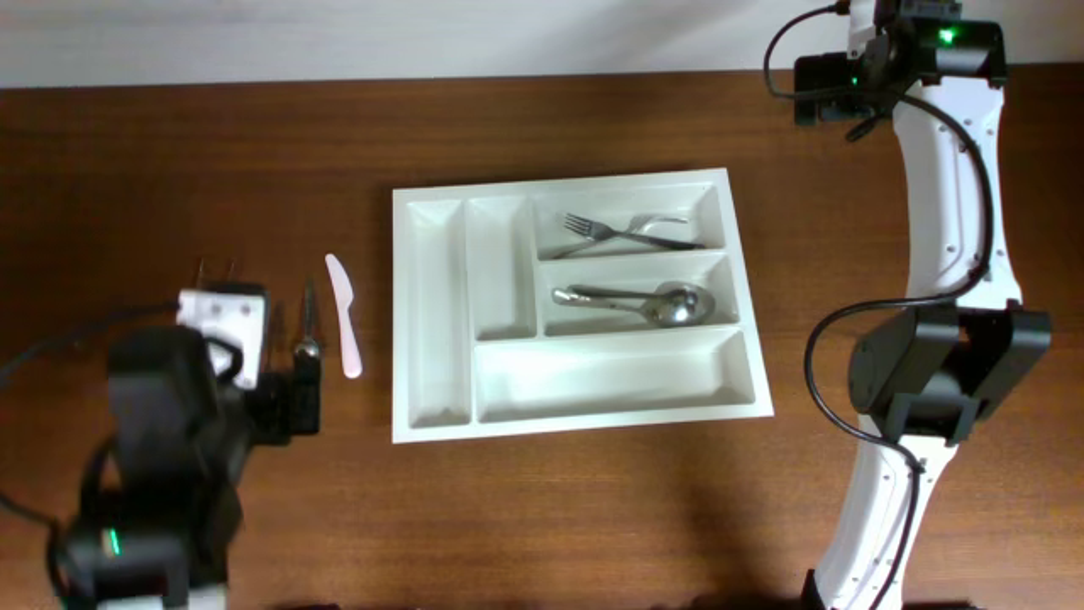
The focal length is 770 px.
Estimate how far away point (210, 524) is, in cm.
44.2
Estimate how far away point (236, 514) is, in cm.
48.1
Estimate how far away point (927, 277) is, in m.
0.55
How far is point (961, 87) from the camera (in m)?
0.57
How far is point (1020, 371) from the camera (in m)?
0.54
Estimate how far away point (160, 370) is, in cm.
45.1
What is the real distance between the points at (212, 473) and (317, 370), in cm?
15.8
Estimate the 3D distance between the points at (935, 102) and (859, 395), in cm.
22.6
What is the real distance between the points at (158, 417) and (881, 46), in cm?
58.5
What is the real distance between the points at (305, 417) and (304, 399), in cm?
1.7
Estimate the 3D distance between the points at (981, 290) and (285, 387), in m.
0.51
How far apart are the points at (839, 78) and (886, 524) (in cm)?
42.5
